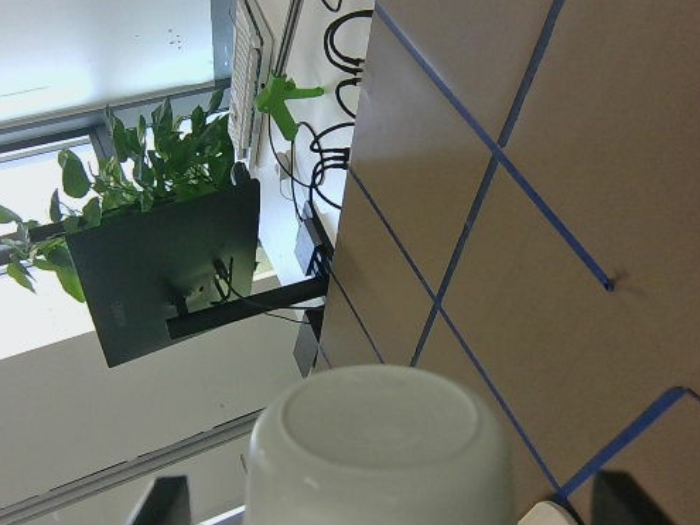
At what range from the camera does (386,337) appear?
946mm

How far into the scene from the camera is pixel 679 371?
46.9 centimetres

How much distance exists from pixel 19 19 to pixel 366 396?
3846mm

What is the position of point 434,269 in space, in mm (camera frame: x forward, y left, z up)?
(752, -97, -8)

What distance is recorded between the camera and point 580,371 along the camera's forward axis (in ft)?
1.869

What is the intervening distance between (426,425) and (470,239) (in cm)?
53.6

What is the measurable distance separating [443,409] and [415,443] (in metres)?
0.013

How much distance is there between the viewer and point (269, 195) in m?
1.527

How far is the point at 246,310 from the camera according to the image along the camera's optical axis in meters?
1.257

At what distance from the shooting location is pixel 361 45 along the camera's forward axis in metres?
0.855

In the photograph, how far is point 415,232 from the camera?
2.525 feet

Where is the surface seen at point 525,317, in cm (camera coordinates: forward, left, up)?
(62.0, -16.4, -5.2)

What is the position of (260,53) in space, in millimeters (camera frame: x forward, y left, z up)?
(1243, 170, 399)

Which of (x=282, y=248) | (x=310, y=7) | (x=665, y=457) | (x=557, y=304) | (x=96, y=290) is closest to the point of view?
(x=665, y=457)

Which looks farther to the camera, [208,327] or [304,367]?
[304,367]

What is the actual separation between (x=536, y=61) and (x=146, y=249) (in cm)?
75.0

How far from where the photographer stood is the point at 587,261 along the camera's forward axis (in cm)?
52.0

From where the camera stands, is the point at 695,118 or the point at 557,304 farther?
the point at 557,304

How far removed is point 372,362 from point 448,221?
1.280ft

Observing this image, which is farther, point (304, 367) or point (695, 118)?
point (304, 367)

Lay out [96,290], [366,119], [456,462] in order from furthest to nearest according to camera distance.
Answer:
1. [96,290]
2. [366,119]
3. [456,462]

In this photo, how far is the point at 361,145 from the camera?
2.730 feet

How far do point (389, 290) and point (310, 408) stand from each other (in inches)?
29.07
